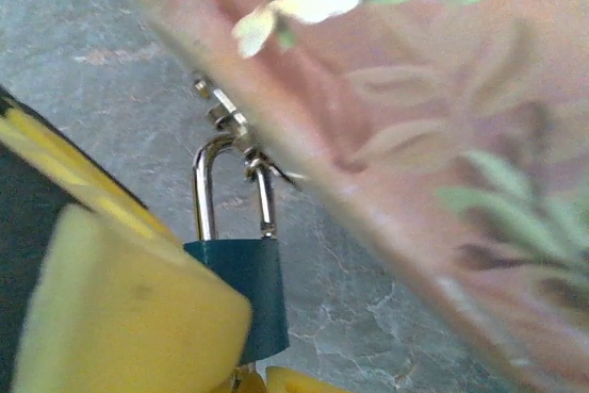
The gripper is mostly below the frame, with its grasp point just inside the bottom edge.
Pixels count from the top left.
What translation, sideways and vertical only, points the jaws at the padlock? About 0.002 metres to the left and 0.027 metres up.
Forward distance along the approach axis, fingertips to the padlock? Roughly 0.008 metres.
